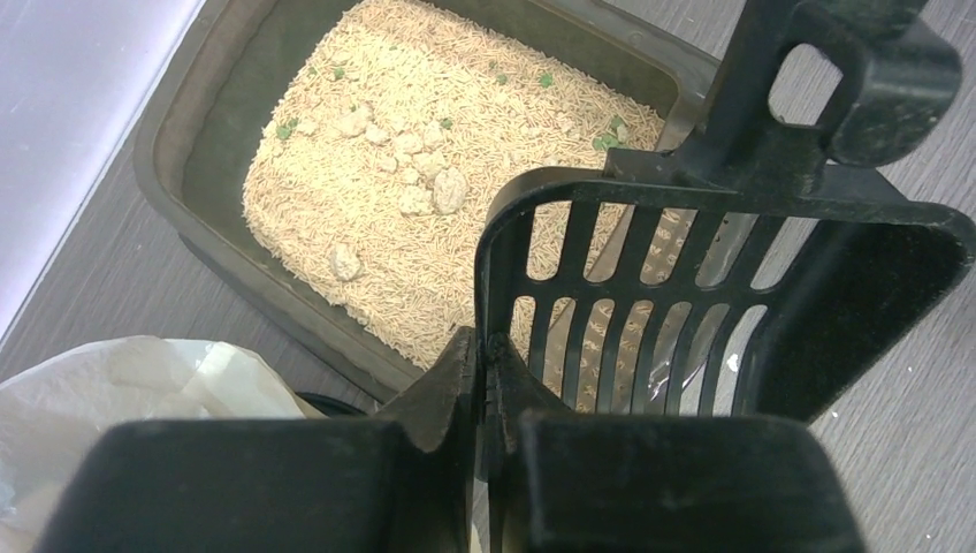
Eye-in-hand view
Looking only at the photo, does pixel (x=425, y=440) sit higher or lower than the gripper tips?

lower

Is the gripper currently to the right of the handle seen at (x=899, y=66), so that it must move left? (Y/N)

N

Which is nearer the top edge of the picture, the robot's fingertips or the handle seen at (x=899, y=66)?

the handle seen at (x=899, y=66)

